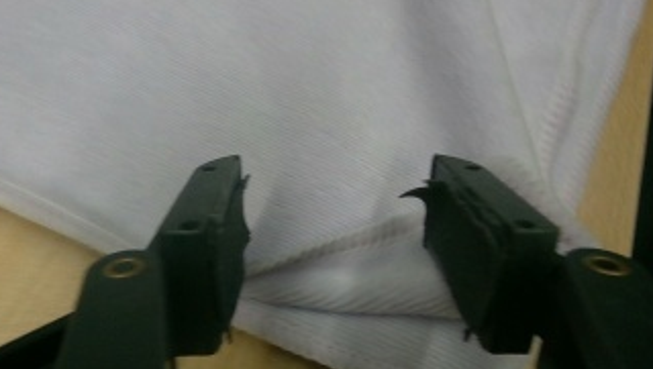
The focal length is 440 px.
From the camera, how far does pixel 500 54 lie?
137mm

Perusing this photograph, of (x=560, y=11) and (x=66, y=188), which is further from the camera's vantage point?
(x=560, y=11)

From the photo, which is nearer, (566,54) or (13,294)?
(13,294)

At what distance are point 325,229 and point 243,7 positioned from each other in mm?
82

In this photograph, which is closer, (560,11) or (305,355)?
(305,355)

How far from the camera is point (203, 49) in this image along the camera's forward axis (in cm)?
13.5

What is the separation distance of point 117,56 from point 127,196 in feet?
0.178

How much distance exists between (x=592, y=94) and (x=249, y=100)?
11.0 centimetres

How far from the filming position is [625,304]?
0.062 metres

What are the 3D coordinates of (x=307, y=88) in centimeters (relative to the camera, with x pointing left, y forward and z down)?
(0.6, 12.9, -2.8)

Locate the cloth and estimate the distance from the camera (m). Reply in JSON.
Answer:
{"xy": [280, 54], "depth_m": 0.134}

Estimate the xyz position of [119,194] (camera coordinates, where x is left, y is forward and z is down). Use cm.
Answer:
(5.1, 10.5, 0.2)

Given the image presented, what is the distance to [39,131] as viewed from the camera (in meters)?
0.121

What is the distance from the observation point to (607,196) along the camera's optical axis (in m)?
0.133

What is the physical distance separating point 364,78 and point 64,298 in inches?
4.03

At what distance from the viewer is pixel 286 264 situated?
3.98 inches

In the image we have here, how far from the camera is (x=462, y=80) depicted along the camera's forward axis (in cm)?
13.2

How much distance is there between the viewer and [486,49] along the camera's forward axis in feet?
0.446
